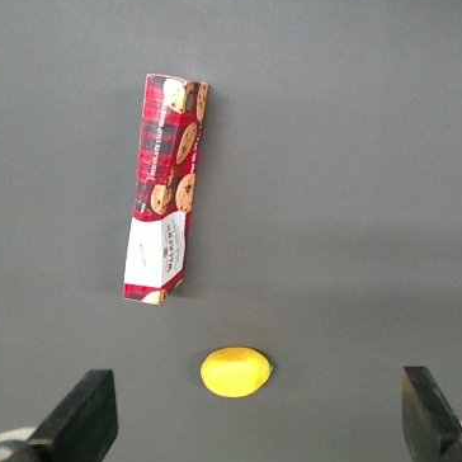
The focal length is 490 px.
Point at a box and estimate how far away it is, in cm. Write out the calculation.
Position in the image: (174, 109)
Edges: (148, 302), (178, 77)
Size in pixels = √((178 - 148)² + (302 - 77)²) = 227 px
Actual size ≈ 22.7 cm
Distance from the camera = focal length · actual size / size in pixels = 490 · 22.7 / 227 = 49.0 cm
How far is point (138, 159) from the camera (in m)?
0.55
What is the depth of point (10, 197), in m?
0.56
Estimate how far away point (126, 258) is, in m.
0.56
